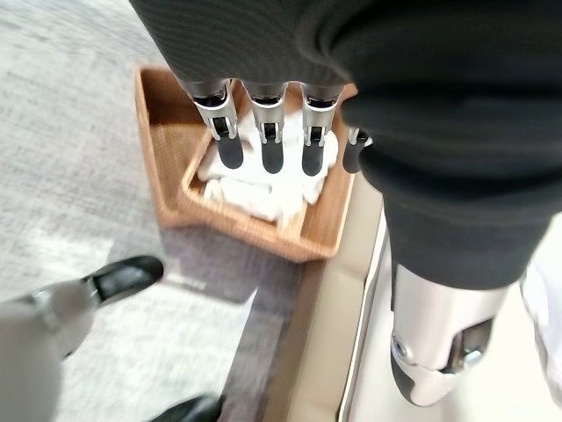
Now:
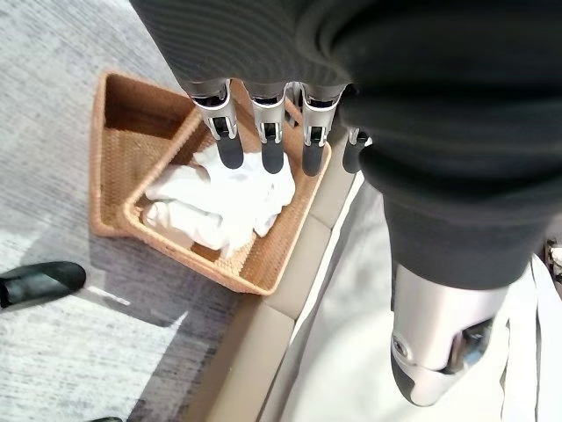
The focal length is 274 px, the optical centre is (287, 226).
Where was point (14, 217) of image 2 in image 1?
[93, 222]
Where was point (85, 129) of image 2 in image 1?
[134, 132]
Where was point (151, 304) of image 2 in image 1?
[224, 285]
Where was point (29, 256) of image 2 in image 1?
[113, 254]
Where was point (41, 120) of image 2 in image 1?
[96, 130]
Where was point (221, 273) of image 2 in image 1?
[282, 241]
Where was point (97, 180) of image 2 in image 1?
[153, 174]
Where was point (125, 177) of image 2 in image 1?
[178, 170]
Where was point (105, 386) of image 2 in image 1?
[198, 365]
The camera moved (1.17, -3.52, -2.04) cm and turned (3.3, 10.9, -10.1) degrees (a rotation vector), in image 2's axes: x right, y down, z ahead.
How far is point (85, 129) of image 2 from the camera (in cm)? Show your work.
Same point in image 1: (134, 132)
Lens distortion: small
Without the rotation = (134, 132) rotated by (-3.3, -10.9, 10.1) degrees = (82, 106)
Shift in y = 106 - 129 = -23 px
Pixels from centre = 106 - 226 = -120 px
Depth = (focal length · move down - pixels from centre · move ahead) / shift = (274 · (-3.52) - (-120) · (-2.04)) / (-23) = (-964.48 - 244.8) / (-23) = -1209.28 / (-23) = 52.6 cm
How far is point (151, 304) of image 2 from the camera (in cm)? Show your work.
Same point in image 1: (224, 285)
Lens distortion: small
Without the rotation = (224, 285) rotated by (-3.3, -10.9, 10.1) degrees = (153, 289)
Shift in y = 289 - 304 = -15 px
Pixels from centre = 289 - 226 = 63 px
Depth = (focal length · move down - pixels from centre · move ahead) / shift = (274 · (-3.52) - 63 · (-2.04)) / (-15) = (-964.48 - (-128.52)) / (-15) = -835.96 / (-15) = 55.7 cm
